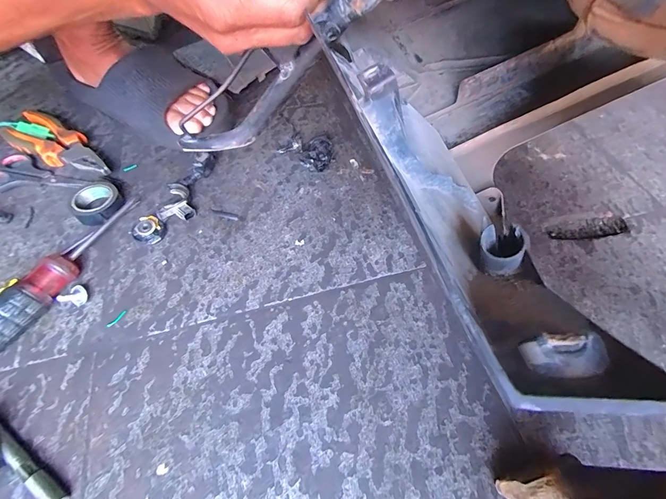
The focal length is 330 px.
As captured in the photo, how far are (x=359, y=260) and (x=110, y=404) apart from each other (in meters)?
0.235

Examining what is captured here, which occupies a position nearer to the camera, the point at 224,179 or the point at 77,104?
the point at 224,179

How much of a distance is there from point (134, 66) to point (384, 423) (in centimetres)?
48.0

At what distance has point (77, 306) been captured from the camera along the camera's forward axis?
296 mm

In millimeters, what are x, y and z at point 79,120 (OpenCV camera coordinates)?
(-338, -172, 446)

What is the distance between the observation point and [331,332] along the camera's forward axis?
0.289 metres

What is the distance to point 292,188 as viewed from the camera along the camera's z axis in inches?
15.20

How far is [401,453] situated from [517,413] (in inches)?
3.77

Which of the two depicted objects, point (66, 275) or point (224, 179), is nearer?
point (66, 275)

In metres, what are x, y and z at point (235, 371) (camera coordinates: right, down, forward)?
(-0.079, 0.098, 0.268)

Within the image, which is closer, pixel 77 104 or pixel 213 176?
pixel 213 176

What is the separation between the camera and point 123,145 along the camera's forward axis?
421 mm

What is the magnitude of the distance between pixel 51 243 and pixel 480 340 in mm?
419

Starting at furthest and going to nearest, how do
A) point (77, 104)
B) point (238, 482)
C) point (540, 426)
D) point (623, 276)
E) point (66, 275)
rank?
point (77, 104)
point (623, 276)
point (66, 275)
point (540, 426)
point (238, 482)

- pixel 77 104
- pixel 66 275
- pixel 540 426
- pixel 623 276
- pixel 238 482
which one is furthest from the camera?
pixel 77 104

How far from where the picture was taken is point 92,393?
0.256m

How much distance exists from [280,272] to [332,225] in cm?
7.7

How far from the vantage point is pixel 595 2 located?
143mm

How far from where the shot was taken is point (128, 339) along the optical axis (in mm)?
280

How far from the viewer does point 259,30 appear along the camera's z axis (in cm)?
21.9

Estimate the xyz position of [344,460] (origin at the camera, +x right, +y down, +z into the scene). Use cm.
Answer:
(0.8, 14.9, 23.6)

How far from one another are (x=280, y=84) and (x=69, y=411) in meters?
0.300

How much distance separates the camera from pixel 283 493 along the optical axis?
224 millimetres
